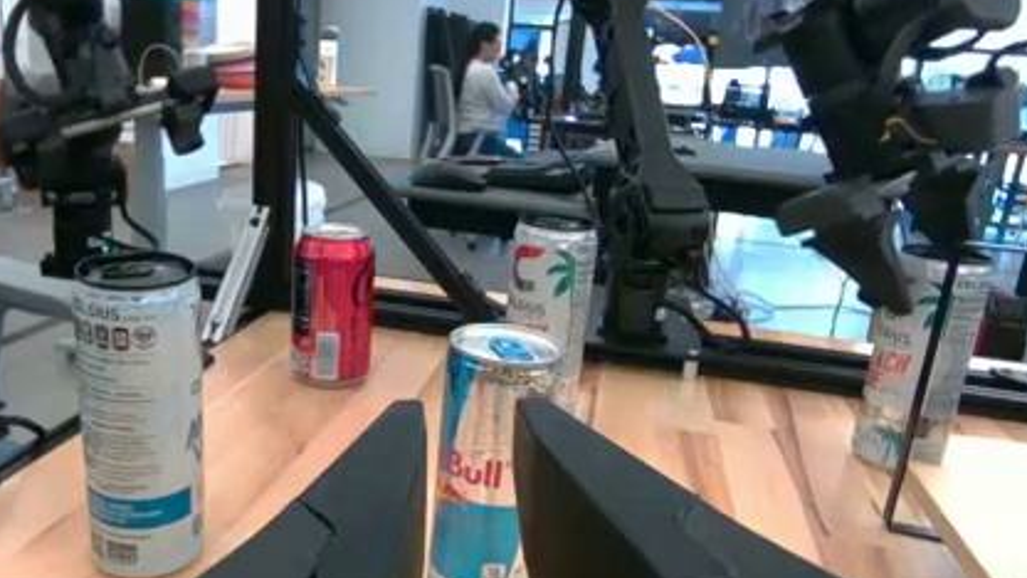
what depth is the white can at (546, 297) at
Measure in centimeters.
53.9 centimeters
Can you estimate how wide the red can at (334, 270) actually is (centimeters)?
5.9 centimeters
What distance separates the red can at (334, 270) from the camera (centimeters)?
59.8 centimeters
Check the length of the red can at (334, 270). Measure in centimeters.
12.4 centimeters
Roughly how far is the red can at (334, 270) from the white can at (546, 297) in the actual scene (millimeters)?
161 millimeters
